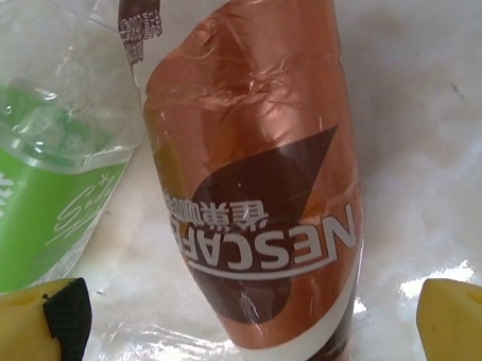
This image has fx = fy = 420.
Input: The bottle at (x=28, y=131) — how much sideways and how much up or down to line up in cm? Reply in plain English.
Output: Adjust 6.0 cm to the left and 2.7 cm up.
Input: Measured only along the gripper's pointing direction, how far away from the fingertips is the bottle at (x=28, y=131) in cm? Reply in plain English.
Output: Roughly 3.2 cm.
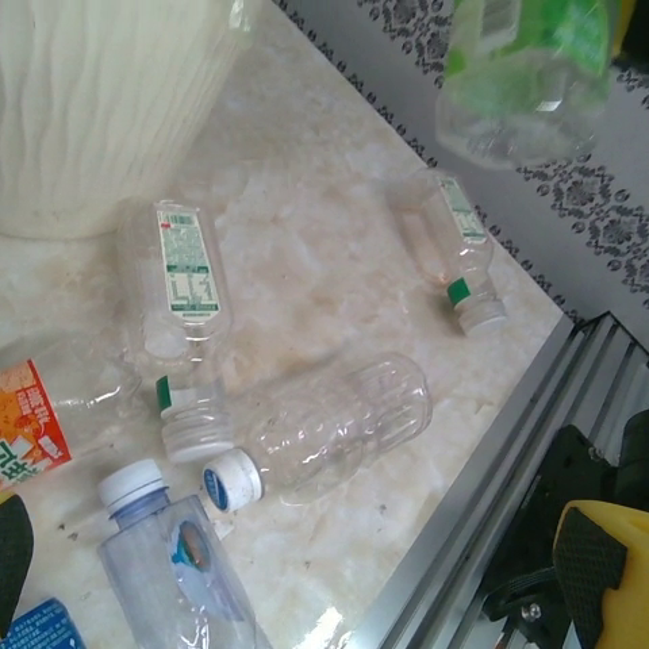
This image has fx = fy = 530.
Input: Measured only along the gripper's pointing direction, how far away from the fingertips is the green-and-white label at (x=194, y=298) in cm? Reply in plain English.
Output: Roughly 22.0 cm.
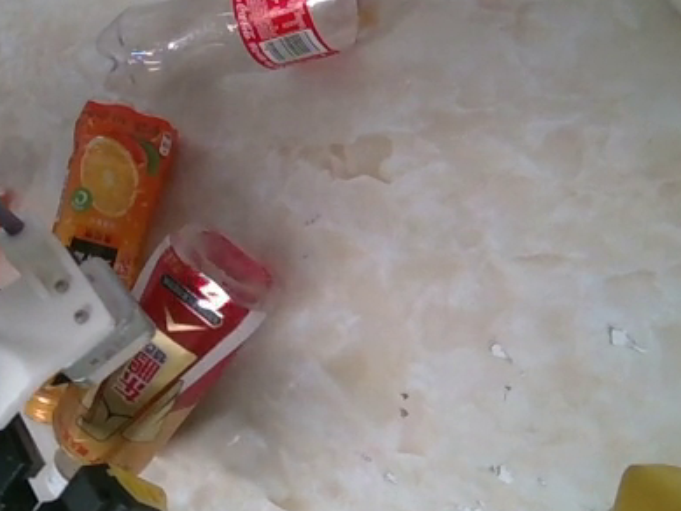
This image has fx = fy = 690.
Input: Measured only along the gripper's pointing direction, how far away from the fingertips is the red label at (x=277, y=27) in cm? Reply in plain English.
Output: Roughly 31.0 cm.
